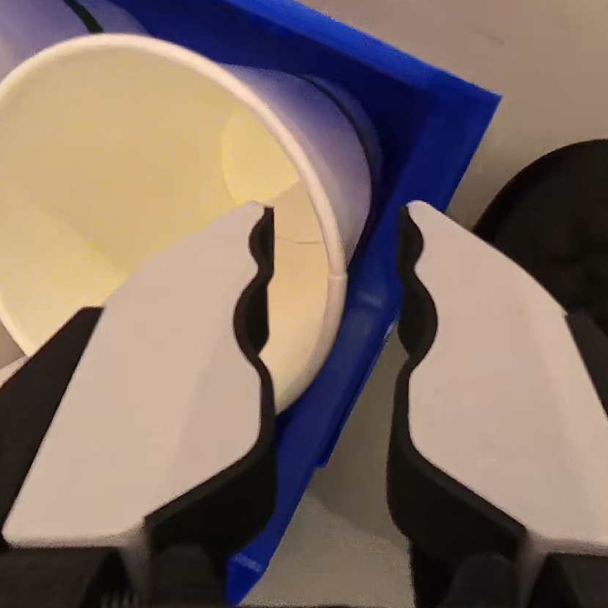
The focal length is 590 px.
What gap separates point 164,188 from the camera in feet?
0.555

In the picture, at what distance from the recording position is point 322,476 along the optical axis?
0.285m

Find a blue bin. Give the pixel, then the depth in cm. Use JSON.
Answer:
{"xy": [429, 143], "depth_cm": 15.5}

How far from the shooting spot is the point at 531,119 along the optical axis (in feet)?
0.619

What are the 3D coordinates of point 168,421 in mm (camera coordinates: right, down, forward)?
(-17, 14, 78)

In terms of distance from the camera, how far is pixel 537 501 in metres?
0.068

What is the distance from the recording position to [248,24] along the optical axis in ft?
0.668

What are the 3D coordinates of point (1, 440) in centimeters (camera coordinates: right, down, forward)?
(-3.6, 1.6, 7.7)

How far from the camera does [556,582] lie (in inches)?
2.48

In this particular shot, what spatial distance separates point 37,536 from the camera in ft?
0.219

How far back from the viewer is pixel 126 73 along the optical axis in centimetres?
12.2
